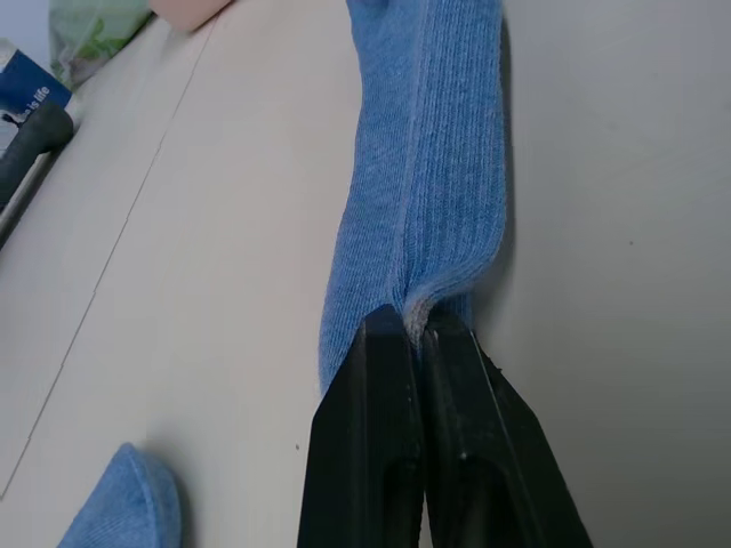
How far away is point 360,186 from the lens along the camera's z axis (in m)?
0.150

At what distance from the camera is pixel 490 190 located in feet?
0.363

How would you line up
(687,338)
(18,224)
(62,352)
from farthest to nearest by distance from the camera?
(18,224), (62,352), (687,338)

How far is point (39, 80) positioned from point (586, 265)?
0.686m

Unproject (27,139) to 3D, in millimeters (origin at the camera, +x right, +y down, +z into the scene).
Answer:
(-382, -147, 505)

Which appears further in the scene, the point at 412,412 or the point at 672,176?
the point at 672,176

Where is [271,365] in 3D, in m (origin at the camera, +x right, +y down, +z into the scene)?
(-0.033, 0.033, 0.155)

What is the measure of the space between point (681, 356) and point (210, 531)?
0.139 m

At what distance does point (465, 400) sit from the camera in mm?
64

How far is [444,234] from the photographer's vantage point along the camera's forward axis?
106 millimetres

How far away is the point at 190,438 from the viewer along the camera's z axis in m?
0.167

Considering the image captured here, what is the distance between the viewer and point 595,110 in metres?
0.118

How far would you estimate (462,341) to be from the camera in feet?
0.245

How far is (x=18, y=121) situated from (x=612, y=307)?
68.5 cm

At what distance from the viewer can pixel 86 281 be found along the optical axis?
0.312 m

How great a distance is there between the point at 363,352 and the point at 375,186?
0.270 feet

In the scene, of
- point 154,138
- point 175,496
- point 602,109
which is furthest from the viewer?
point 154,138

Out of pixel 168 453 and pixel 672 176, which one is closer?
pixel 672 176

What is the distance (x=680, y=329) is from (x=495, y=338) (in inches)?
1.42

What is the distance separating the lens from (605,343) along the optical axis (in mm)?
93

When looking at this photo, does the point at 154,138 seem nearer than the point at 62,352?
No

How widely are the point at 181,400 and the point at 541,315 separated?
0.479 ft

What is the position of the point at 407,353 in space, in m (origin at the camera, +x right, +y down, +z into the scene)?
(0.007, 0.013, 0.072)
